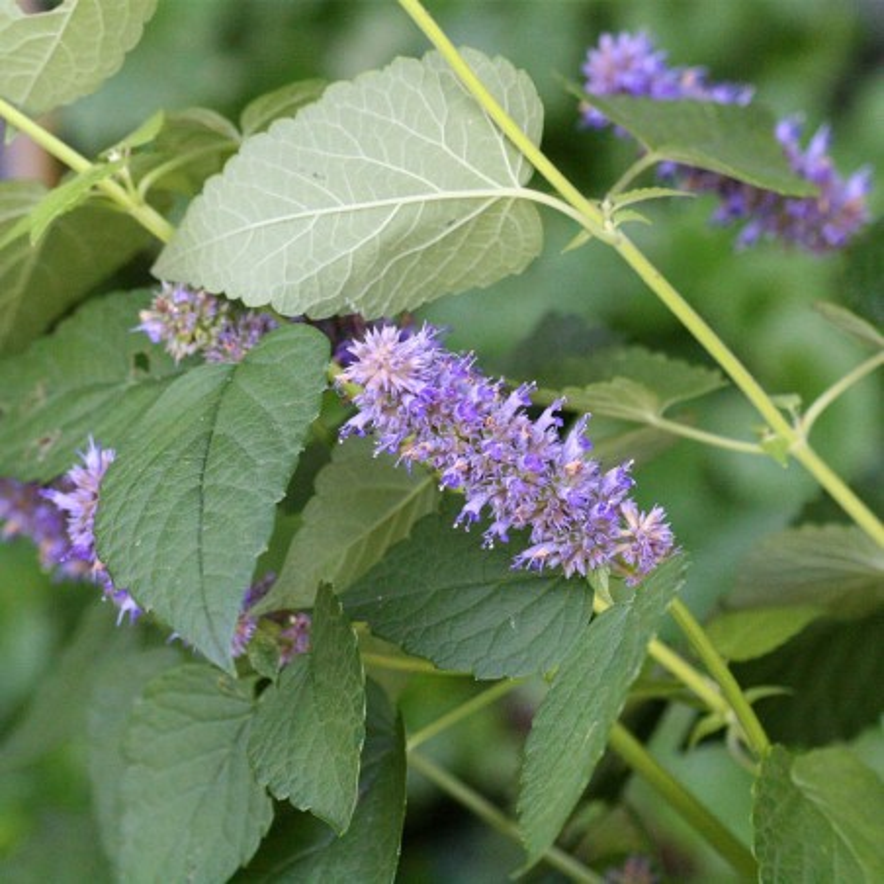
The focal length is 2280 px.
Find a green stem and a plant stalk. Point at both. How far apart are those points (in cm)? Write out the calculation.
Green stem: pixel (722, 677), depth ≈ 38.8 cm
Plant stalk: pixel (683, 802), depth ≈ 42.6 cm
Gap across the image ≈ 2.8 cm
Depth gap = 42.6 − 38.8 = 3.8 cm
Straight-line distance = √(gap across the image² + depth gap²) = √(2.8² + 3.8²) = 4.7 cm
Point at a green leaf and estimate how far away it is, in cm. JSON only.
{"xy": [370, 196], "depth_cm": 40.0}
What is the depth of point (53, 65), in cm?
41.1
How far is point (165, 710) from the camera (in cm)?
41.6
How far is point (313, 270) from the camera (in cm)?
39.5
